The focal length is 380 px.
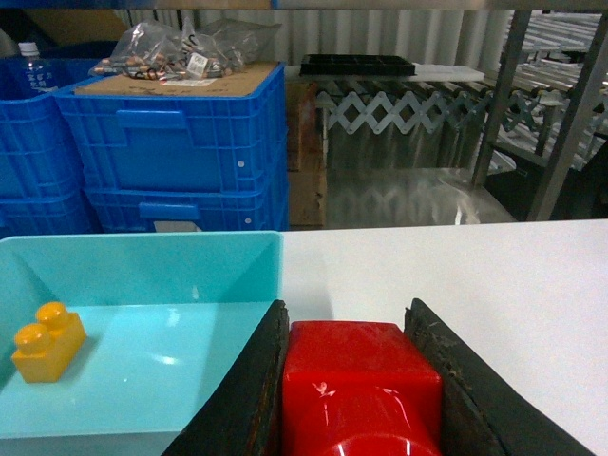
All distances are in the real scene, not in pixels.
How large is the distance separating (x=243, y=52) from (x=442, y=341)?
879mm

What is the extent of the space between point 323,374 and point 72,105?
669 millimetres

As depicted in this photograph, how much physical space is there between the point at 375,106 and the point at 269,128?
2.891 ft

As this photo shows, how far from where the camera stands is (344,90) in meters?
1.48

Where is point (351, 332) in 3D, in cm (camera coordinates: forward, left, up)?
(9.0, -1.0, -2.2)

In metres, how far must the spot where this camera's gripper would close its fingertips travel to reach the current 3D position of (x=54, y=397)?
0.38

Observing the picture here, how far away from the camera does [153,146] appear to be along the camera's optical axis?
0.61 meters

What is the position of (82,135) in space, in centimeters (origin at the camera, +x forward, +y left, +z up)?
(60.9, 36.2, 16.5)

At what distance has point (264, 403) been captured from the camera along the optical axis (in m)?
0.07

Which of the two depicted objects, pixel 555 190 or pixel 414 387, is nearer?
pixel 414 387

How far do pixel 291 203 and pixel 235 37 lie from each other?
450 millimetres

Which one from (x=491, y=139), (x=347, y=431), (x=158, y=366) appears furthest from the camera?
(x=491, y=139)

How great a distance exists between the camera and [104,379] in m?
0.38

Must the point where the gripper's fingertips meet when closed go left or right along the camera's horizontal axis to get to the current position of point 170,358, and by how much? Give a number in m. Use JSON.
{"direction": "left", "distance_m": 0.155}

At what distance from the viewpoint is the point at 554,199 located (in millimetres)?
1025

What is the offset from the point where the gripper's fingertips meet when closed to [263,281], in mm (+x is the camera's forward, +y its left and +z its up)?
(361, 63, -30)

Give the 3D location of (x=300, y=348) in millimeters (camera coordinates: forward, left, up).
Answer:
(83, 2, -24)

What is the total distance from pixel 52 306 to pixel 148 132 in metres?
0.32

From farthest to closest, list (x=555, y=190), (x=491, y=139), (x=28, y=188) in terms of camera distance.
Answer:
(x=491, y=139) → (x=555, y=190) → (x=28, y=188)

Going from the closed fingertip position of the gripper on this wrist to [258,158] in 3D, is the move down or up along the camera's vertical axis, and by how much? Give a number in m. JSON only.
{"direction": "up", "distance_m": 0.157}

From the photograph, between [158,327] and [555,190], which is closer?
[158,327]

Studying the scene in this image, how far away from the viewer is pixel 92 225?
70.1 centimetres

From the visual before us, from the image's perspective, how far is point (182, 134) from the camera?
0.60 m

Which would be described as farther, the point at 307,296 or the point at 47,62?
the point at 47,62

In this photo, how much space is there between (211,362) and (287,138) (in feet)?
2.38

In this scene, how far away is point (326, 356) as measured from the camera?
8.0cm

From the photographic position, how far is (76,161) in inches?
25.55
